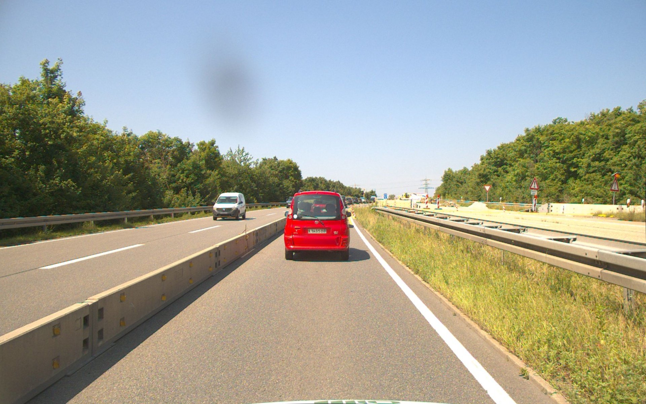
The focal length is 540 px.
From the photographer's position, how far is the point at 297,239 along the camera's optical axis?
13.0 metres

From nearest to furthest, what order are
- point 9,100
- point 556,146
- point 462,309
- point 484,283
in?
1. point 462,309
2. point 484,283
3. point 9,100
4. point 556,146

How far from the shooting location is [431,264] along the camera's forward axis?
409 inches

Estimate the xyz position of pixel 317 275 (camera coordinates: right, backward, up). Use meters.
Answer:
(-0.21, -10.81, -1.45)

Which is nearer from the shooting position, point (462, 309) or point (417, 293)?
point (462, 309)

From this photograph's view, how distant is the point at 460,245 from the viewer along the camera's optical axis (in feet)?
38.5

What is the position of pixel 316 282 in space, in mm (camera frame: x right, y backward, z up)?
(-214, -9825, -1448)

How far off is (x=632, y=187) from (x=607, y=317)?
48.0 metres

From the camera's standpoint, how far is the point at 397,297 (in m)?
8.47

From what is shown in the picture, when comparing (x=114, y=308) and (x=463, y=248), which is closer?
(x=114, y=308)

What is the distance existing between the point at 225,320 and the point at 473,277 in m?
3.80

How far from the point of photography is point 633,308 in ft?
18.1

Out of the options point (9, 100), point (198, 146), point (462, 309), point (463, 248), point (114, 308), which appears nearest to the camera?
point (114, 308)

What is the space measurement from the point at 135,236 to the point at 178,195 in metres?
24.6

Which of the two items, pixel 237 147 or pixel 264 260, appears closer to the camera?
pixel 264 260

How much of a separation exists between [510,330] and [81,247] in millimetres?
13951

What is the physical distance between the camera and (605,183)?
4981 centimetres

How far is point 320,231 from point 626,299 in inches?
313

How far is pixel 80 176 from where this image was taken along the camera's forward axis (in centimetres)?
2748

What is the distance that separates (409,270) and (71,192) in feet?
70.5

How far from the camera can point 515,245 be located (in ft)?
26.7

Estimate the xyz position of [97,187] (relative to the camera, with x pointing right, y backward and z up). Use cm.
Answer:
(-1231, -2899, 59)

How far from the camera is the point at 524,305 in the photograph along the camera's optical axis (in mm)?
6014
